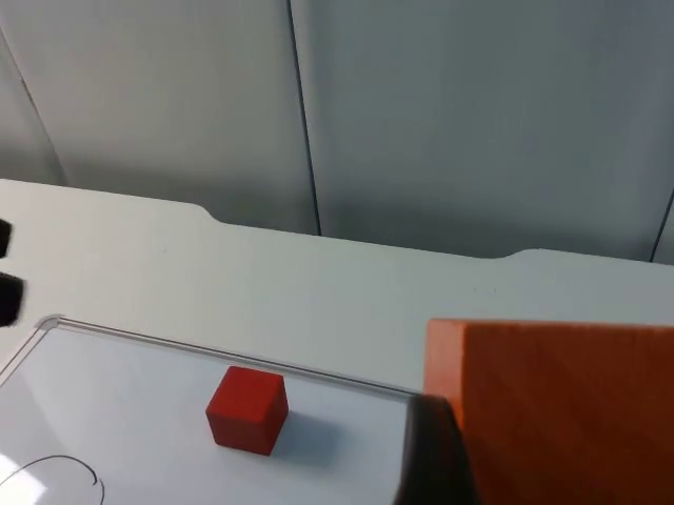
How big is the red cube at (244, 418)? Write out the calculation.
True size: about 6.7 cm
Edge pixels: (238, 448), (256, 370)
Size in pixels = sqrt((256 - 238)^2 + (448 - 370)^2) = 80 px
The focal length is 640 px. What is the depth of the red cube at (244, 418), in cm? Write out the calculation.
Distance = focal length * true size / size in pixels = 640 * 6.7 / 80 = 53.6 cm
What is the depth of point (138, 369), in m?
0.628
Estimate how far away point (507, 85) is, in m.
0.639
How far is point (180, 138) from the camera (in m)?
0.825
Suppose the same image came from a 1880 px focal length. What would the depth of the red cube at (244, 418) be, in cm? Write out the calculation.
Distance = focal length * true size / size in pixels = 1880 * 6.7 / 80 = 157.4 cm
